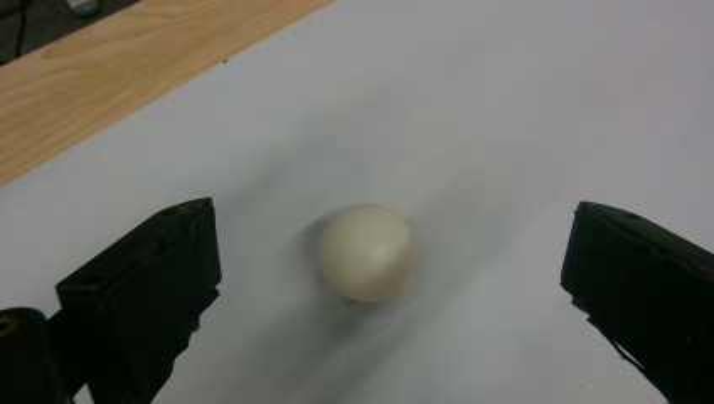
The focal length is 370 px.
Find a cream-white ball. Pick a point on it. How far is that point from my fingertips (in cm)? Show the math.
Where the fingertips would meet: pixel (387, 226), depth ≈ 11.4 cm
Cream-white ball: pixel (367, 248), depth ≈ 13.6 cm
Ahead = object depth - fingertip depth = 13.6 - 11.4 = 2.2 cm
Right of the fingertips ≈ -0.5 cm
Down from the fingertips ≈ 1.0 cm
Total distance = √(ahead² + right² + down²) = √(2.2² + (-0.5)² + 1.0²) = 2.5 cm
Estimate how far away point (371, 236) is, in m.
0.138
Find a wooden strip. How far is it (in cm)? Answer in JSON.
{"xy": [83, 81], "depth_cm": 22.4}
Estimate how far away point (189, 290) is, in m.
0.076
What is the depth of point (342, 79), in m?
0.208
